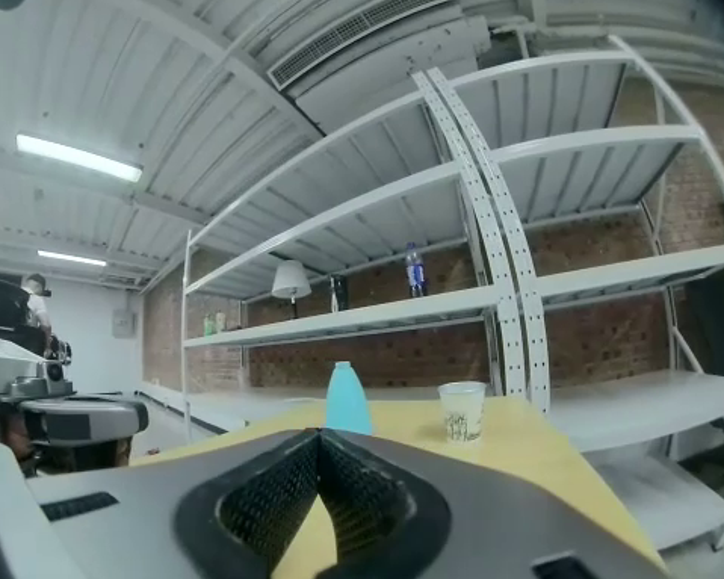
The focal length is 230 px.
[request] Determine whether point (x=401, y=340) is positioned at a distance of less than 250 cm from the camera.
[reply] yes
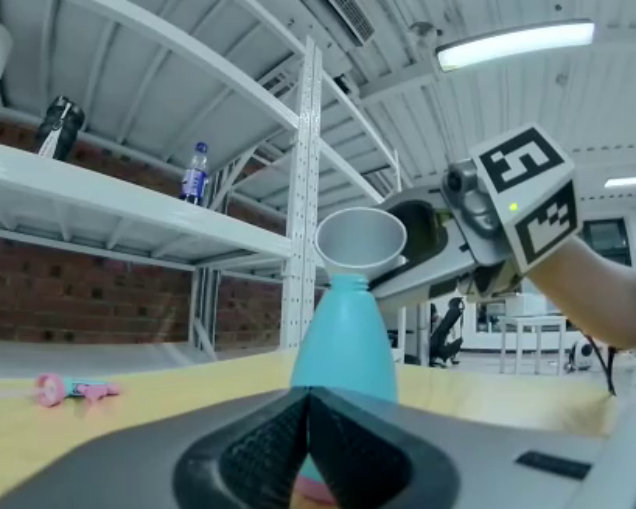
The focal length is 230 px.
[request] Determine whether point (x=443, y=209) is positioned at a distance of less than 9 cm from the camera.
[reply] no
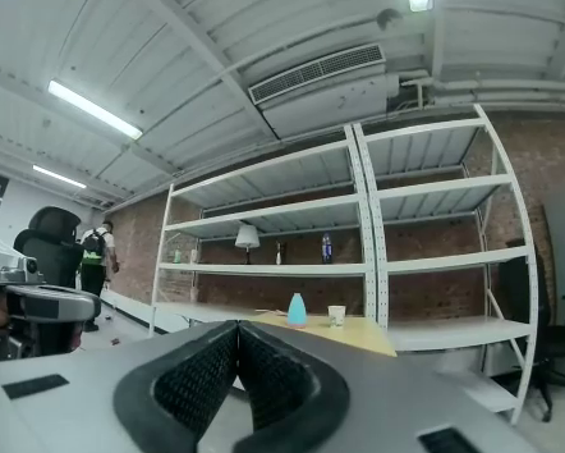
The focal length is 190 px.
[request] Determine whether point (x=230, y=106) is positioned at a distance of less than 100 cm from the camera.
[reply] no
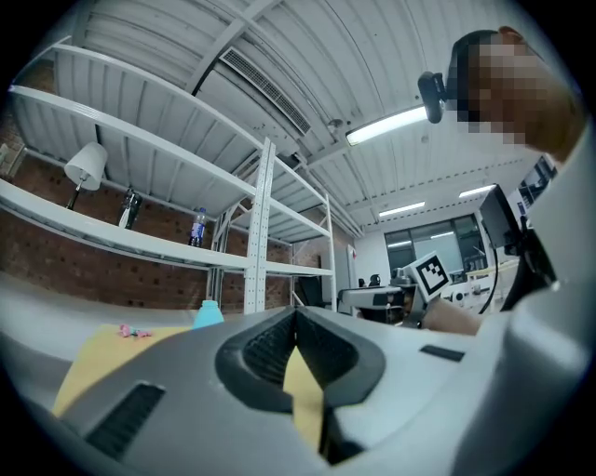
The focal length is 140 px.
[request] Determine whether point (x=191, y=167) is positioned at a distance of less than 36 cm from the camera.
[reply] no
